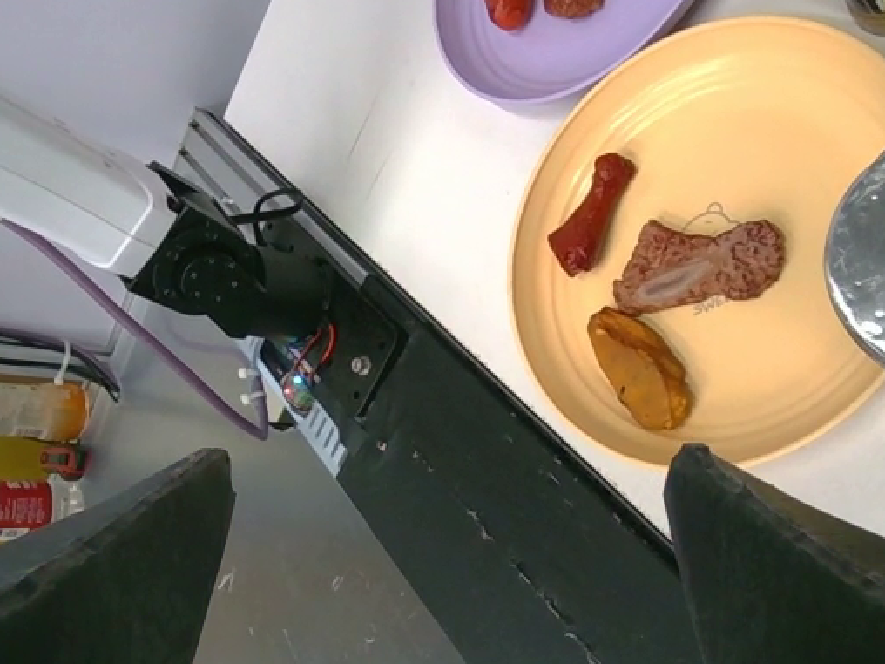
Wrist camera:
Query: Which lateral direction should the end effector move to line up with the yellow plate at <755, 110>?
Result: right
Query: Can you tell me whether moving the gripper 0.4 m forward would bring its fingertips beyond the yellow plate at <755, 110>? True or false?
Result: true
